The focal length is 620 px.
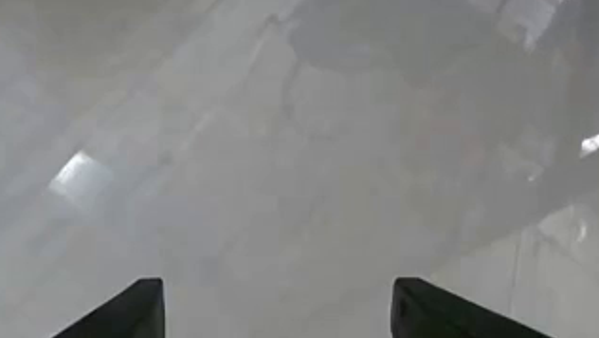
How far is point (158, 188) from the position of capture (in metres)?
0.163

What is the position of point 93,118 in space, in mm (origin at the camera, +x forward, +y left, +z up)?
(163, 56, 14)

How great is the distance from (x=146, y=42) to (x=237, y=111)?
0.035 m

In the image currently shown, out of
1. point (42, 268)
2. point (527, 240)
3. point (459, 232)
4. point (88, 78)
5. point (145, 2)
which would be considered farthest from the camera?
point (527, 240)

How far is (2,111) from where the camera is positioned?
14.7cm

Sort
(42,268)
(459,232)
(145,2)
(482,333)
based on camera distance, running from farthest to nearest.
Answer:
(459,232), (145,2), (42,268), (482,333)

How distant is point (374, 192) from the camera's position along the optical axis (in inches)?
8.52

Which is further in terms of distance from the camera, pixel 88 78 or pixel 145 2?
pixel 145 2

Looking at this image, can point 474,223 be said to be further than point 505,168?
No

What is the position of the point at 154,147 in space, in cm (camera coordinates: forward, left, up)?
(17.0, 4.1, 0.6)

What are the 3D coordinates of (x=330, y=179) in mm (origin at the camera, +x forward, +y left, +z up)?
(207, -10, -4)

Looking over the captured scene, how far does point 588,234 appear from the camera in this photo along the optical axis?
288 millimetres

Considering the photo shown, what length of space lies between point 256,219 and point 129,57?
6.1cm

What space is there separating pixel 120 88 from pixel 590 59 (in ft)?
1.066

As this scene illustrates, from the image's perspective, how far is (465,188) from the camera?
250mm

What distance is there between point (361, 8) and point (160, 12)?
105 millimetres

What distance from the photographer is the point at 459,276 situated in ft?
0.722

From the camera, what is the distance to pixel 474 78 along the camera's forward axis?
11.91 inches

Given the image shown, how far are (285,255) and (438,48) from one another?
0.158 meters

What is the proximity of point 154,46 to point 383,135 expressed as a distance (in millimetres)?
92

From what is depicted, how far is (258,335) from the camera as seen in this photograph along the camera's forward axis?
159mm

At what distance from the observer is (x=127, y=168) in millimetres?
161

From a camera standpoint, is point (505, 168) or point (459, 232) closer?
point (459, 232)
